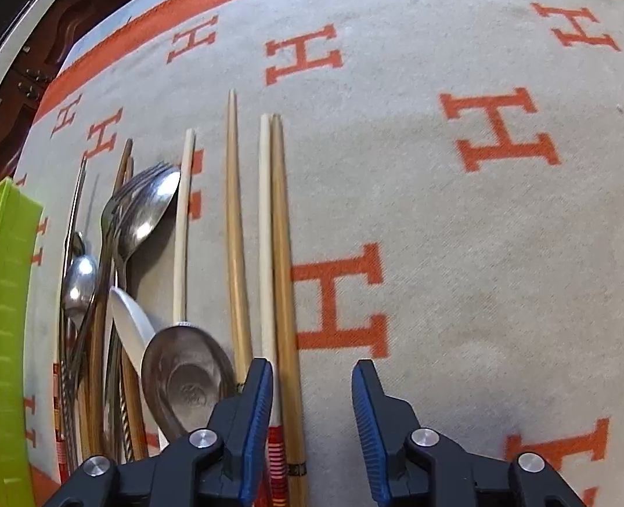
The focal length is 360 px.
Query: Let me know the depth of the point at (68, 402).
Result: About 0.176 m.
Query: Measure the point at (344, 354) to the point at (113, 73), straight line.
Result: Around 0.333 m, point to point.
Query: From this vantage point, how far off is the point at (113, 73)?
Result: Around 0.277 m.
Query: Give me the depth of the point at (344, 354).
Result: Approximately 0.135 m.
Query: Is it more than 0.4 m from the camera to the point at (437, 16)? Write 1 for yes and 0 for no.
Result: 0
Query: Estimate how far from the lens the point at (138, 159) is.
Result: Estimated at 0.214 m.
Query: What is the depth value of the point at (419, 227)?
Result: Around 0.139 m.
